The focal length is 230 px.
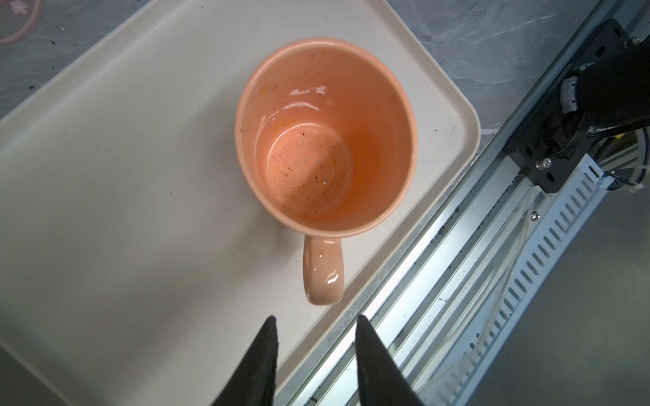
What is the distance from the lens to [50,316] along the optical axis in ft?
0.547

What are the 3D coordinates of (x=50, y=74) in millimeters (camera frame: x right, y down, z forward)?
(-206, -90, 176)

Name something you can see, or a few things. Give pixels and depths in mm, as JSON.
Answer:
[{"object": "orange cup", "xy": [327, 140], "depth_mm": 191}, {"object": "tray", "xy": [105, 210], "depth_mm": 175}]

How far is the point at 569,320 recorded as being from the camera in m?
0.239

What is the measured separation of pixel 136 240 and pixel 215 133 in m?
0.099

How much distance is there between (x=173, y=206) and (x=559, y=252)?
14.99 inches

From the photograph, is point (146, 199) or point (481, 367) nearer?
point (146, 199)

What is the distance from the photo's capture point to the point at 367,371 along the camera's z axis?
0.072 m

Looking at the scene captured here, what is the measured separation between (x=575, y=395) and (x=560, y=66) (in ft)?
1.074

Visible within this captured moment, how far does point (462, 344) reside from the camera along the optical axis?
22.0cm

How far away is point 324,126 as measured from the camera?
18.6 centimetres

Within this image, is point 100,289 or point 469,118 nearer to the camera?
point 100,289

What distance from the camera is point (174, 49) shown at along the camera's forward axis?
18.8 centimetres

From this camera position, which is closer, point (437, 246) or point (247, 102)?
point (247, 102)

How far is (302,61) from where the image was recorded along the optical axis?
11.6 centimetres

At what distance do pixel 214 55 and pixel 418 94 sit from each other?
7.41 inches

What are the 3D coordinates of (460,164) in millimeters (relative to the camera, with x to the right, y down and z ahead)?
(137, -31, 216)

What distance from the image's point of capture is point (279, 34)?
20.2 cm
